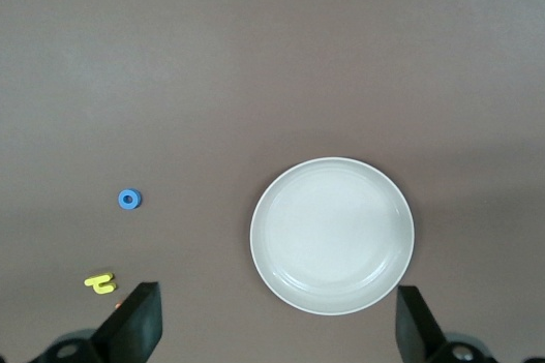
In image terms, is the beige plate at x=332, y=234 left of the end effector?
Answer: no
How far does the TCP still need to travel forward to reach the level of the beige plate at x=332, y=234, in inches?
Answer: about 13.1in
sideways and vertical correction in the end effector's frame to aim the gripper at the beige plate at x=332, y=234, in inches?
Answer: 1.7in right, 3.4in down
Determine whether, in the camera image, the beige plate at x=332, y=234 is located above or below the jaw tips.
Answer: above
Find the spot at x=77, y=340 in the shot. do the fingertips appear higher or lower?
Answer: higher
